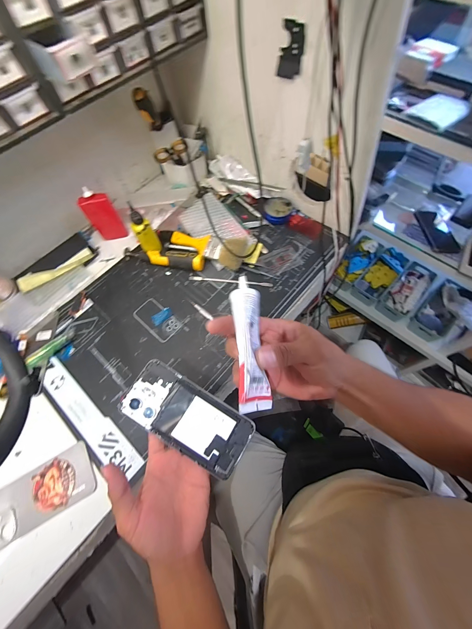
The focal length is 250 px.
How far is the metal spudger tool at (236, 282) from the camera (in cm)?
49.0
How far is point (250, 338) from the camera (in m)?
0.227
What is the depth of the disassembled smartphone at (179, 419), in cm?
31.5
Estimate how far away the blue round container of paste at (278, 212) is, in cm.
54.9
